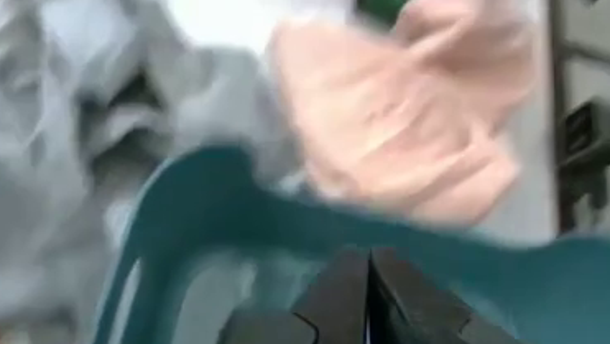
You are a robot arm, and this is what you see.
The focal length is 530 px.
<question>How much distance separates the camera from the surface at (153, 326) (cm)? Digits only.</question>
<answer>30.9</answer>
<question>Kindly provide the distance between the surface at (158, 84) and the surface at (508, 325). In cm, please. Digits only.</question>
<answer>28.8</answer>
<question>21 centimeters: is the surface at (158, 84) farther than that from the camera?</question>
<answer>Yes</answer>
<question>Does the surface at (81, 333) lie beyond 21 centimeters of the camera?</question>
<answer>Yes</answer>
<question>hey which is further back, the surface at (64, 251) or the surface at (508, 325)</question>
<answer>surface at (508, 325)</answer>
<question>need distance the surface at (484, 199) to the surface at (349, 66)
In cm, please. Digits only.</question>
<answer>12.7</answer>
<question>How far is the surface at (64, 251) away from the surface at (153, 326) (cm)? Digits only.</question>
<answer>6.7</answer>
